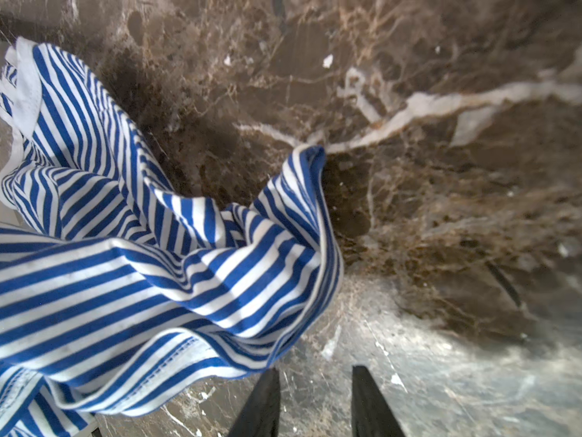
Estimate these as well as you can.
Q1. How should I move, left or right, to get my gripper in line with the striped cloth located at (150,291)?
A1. left

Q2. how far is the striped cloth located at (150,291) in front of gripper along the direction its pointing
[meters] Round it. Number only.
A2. 0.02

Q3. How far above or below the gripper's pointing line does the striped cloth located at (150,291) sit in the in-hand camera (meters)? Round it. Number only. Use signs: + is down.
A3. -0.02

